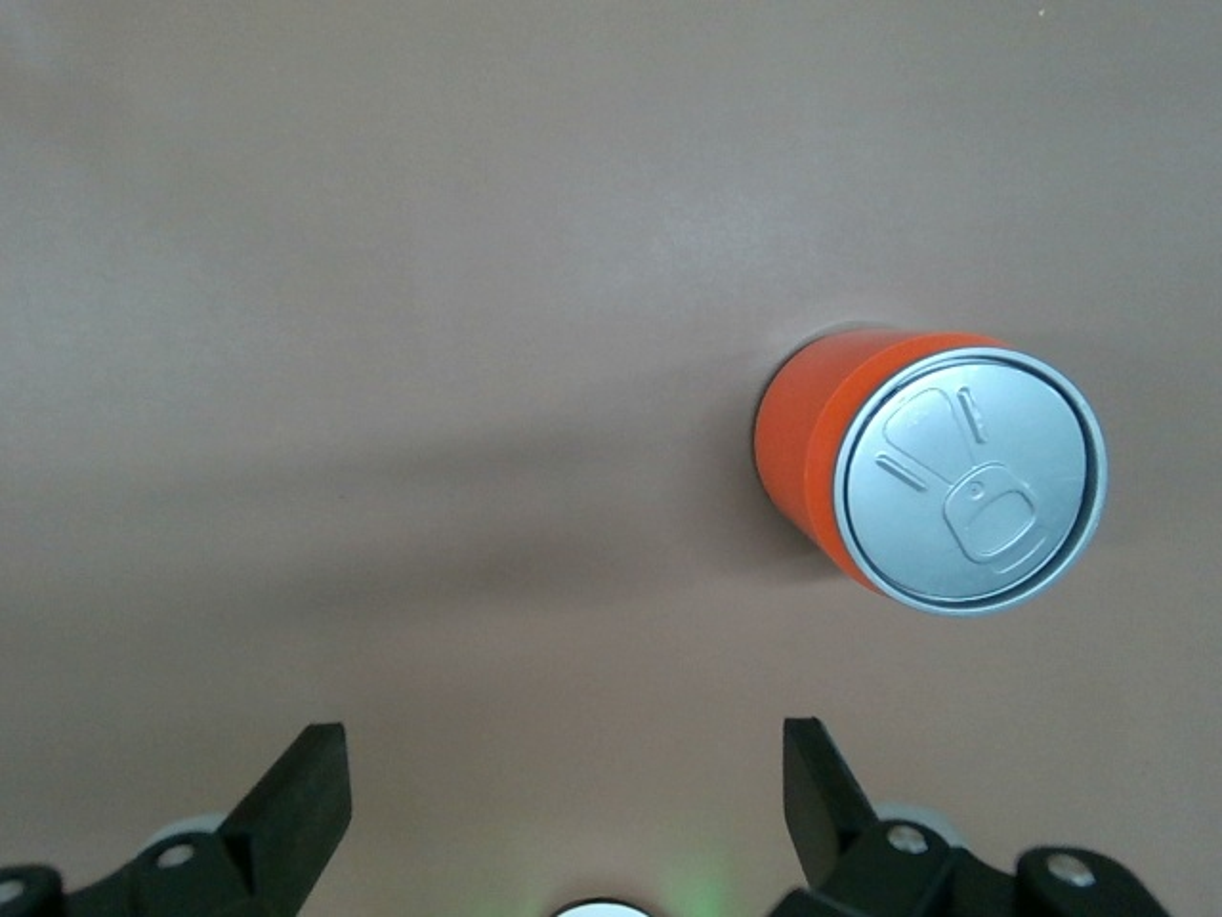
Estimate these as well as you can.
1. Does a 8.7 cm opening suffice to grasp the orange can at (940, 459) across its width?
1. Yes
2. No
2
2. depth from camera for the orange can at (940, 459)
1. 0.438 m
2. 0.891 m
1
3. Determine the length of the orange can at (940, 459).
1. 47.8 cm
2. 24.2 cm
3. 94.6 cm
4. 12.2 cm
2
